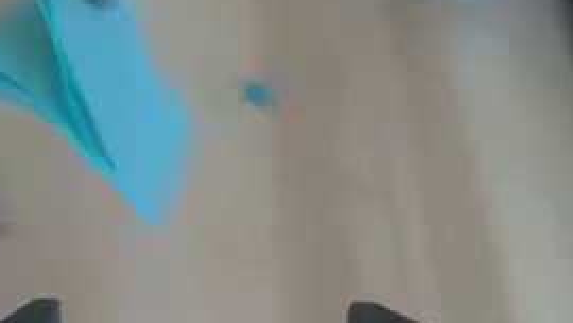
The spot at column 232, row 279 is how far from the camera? 0.383 metres
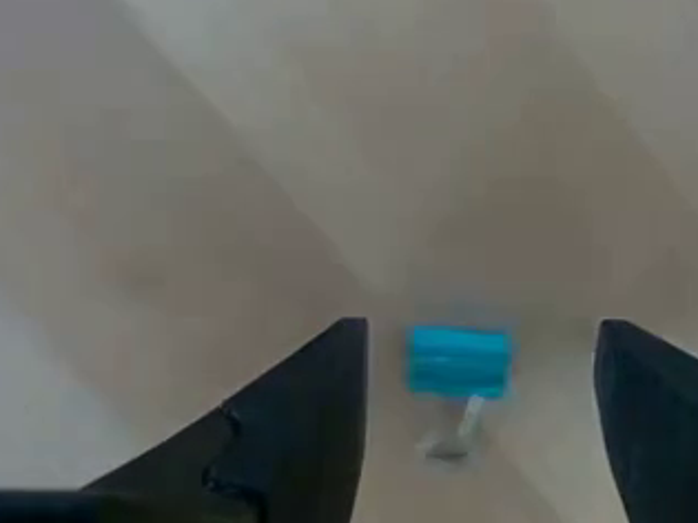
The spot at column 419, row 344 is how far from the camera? 0.114 metres
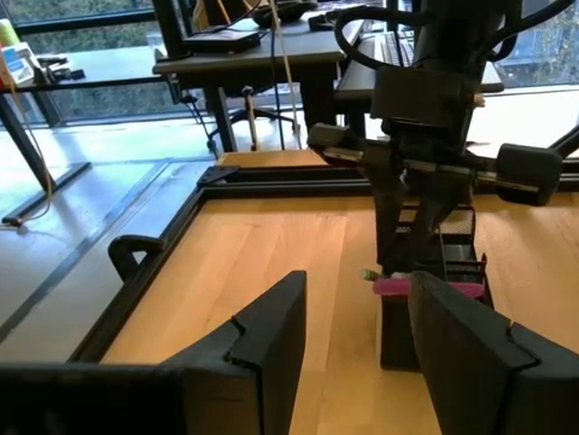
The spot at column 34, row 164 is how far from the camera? 2.625 metres
